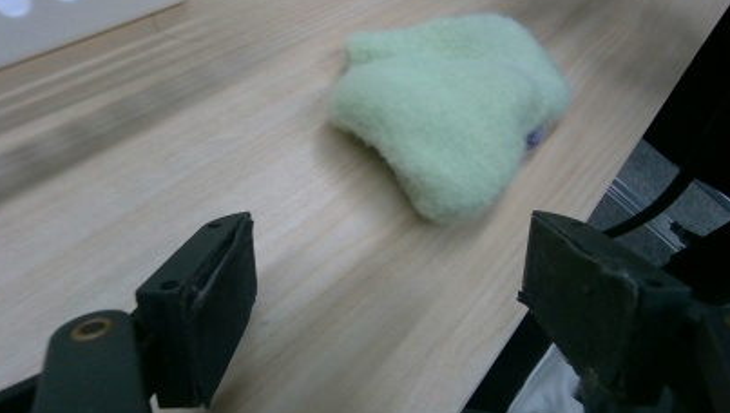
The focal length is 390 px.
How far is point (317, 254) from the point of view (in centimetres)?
12.5

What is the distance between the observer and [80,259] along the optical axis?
0.104 m

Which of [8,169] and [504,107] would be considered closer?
[8,169]

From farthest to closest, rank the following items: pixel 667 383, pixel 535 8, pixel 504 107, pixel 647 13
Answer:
pixel 647 13 > pixel 535 8 > pixel 504 107 > pixel 667 383

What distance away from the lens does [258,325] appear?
0.360 feet

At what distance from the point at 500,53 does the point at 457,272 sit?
0.094 meters

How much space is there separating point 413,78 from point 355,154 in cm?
3.4

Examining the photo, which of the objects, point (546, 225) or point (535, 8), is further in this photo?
point (535, 8)

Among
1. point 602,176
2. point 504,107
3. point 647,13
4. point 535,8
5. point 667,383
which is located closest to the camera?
point 667,383

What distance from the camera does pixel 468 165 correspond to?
0.129 meters

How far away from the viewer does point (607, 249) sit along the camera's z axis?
0.075 meters

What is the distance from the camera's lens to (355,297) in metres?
0.122

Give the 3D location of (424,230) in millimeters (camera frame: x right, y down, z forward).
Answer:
(21, 9, 141)

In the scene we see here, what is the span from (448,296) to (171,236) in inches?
3.50

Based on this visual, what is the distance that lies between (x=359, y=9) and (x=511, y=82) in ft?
0.276

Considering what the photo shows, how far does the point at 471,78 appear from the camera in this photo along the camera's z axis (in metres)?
0.147

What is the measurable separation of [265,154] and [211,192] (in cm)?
2.3

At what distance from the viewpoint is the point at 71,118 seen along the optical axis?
0.121 m

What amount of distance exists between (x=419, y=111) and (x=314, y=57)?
5.9 centimetres

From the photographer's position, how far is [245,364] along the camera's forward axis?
10.4cm

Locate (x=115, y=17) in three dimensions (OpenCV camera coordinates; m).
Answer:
(-0.088, -0.067, 0.136)

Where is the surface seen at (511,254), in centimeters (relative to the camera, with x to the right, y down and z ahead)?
(5.5, 1.8, 14.7)

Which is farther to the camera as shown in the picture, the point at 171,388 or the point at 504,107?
the point at 504,107
